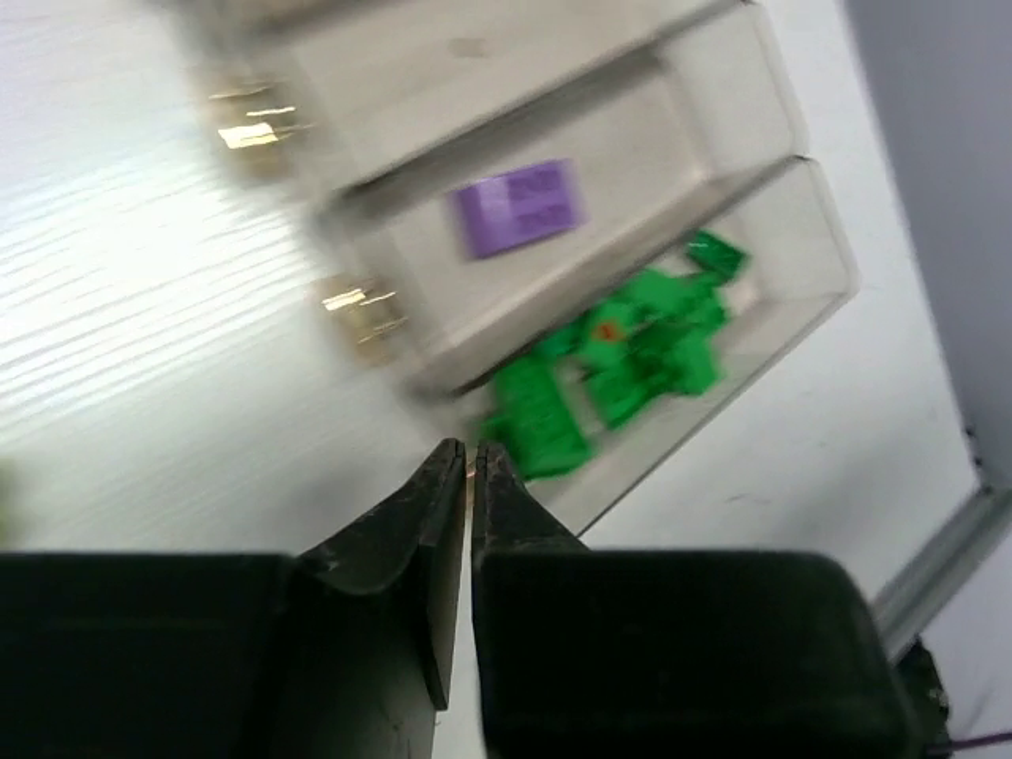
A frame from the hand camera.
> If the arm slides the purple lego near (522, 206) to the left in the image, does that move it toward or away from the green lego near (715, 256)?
Away from.
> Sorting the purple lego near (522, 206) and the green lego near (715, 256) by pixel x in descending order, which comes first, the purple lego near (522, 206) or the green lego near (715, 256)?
The green lego.
